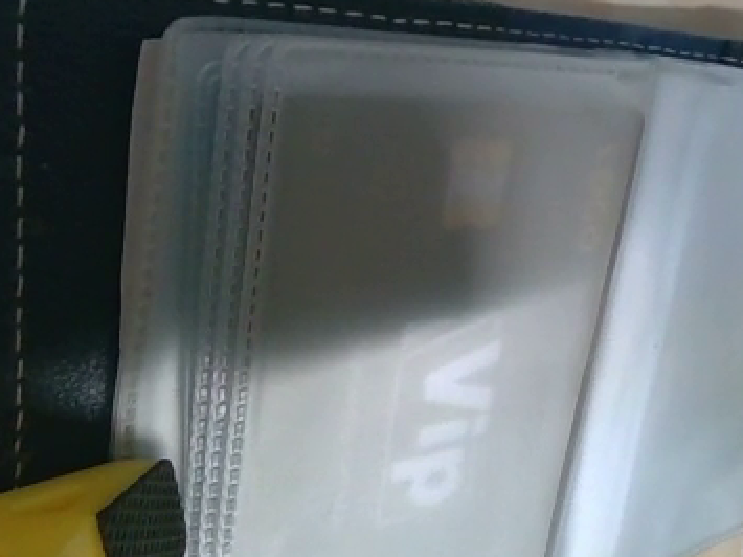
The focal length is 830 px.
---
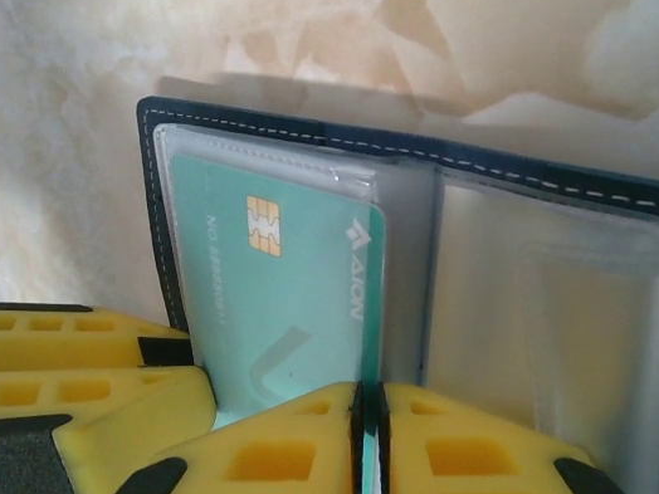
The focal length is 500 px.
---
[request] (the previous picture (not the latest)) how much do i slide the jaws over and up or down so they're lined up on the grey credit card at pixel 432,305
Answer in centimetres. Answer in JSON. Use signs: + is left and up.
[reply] {"left_cm": 0.4, "up_cm": 1.5}
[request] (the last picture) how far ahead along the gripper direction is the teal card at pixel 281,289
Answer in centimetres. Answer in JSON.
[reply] {"result_cm": 1.3}
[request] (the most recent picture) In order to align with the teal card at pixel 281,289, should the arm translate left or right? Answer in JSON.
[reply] {"result": "left"}
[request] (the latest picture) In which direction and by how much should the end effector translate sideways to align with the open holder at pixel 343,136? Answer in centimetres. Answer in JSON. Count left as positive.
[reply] {"left_cm": 0.5}
